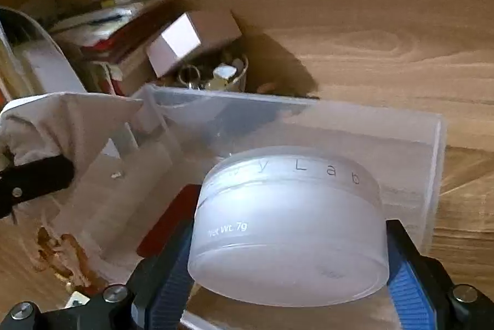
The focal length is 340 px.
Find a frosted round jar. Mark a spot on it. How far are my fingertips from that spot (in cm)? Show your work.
Where the fingertips would meet: at (290, 234), depth ≈ 12.9 cm
Frosted round jar: at (291, 229), depth ≈ 8.7 cm
Ahead = object depth - fingertip depth = 8.7 - 12.9 = -4.2 cm
Right of the fingertips ≈ 0.0 cm
Down from the fingertips ≈ -1.3 cm
Straight-line distance = √(ahead² + right² + down²) = √((-4.2)² + 0.0² + (-1.3)²) = 4.4 cm
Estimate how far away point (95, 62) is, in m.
0.295
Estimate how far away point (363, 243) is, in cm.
9.1
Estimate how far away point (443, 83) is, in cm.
30.6
